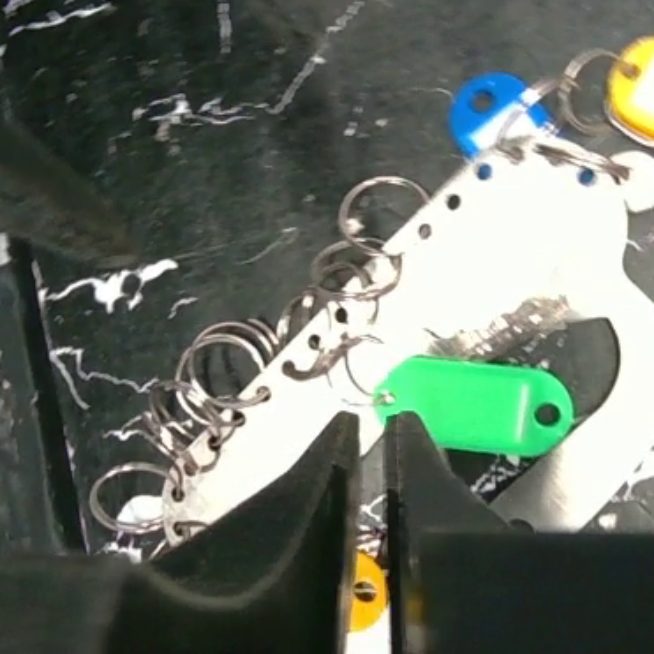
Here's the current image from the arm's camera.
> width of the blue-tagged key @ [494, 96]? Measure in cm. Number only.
2.2
